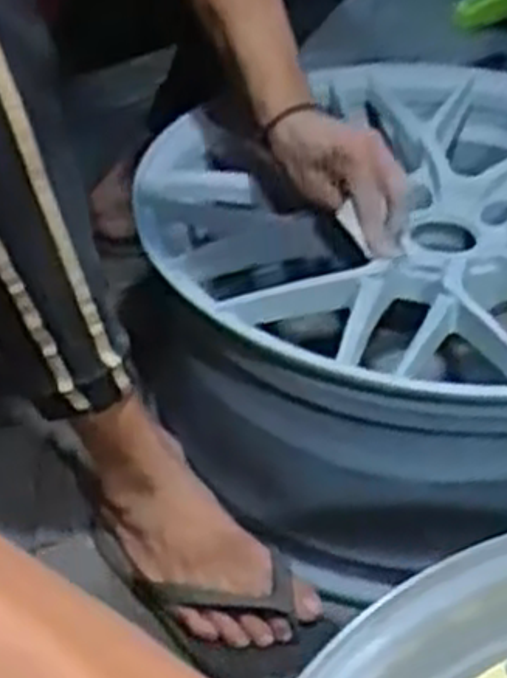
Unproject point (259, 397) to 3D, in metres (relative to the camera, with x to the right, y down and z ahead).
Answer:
(0.006, 0.050, 0.948)

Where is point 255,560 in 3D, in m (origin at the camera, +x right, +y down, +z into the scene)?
(0.001, 0.178, 0.898)

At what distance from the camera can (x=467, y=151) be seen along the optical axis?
1209 millimetres

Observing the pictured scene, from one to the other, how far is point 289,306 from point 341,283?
46 millimetres

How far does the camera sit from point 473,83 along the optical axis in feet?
3.903

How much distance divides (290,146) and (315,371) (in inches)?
8.73

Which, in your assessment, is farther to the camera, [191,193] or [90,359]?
[191,193]

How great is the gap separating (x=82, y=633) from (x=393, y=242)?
0.714 meters

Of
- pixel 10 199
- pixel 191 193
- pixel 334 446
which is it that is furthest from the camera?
pixel 191 193

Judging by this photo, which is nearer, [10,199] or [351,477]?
[10,199]

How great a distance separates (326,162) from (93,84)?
0.667m

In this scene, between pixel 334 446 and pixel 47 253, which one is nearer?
pixel 47 253

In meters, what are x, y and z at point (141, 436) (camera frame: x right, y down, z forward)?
(-0.090, 0.080, 0.923)

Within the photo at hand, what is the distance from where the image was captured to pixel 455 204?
1.067 metres

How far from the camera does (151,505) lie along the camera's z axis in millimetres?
944

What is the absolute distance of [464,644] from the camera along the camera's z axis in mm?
513

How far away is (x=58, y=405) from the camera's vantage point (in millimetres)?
874

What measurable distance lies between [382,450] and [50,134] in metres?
0.341

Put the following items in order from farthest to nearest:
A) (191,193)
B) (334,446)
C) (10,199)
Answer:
1. (191,193)
2. (334,446)
3. (10,199)

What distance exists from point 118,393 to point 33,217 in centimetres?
15.4

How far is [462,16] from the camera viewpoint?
2088 mm

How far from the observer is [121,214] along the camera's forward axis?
1.370 m

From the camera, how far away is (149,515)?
37.21 inches
